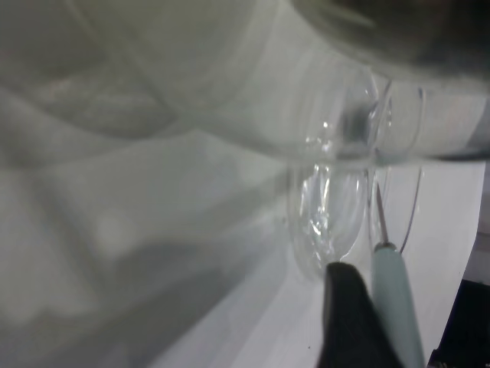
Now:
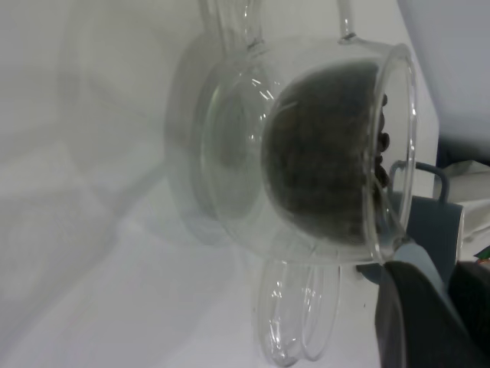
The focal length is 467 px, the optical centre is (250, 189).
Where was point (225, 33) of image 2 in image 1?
out of view
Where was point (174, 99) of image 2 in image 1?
out of view
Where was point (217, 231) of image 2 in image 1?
[186, 92]
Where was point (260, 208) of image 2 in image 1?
[274, 26]
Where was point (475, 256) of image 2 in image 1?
out of view
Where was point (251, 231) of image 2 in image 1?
[262, 76]
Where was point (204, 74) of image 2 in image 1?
out of view
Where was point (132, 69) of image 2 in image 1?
out of view
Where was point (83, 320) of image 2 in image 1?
out of view
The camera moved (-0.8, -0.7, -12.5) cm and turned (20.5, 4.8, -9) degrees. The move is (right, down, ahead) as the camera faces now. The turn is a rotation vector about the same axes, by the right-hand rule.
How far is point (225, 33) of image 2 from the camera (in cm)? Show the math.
Same point in image 1: out of view, so can't triangulate
Depth ≈ 23.1 cm
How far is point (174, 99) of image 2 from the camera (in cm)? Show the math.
Same point in image 1: out of view, so can't triangulate
Depth ≈ 20.0 cm
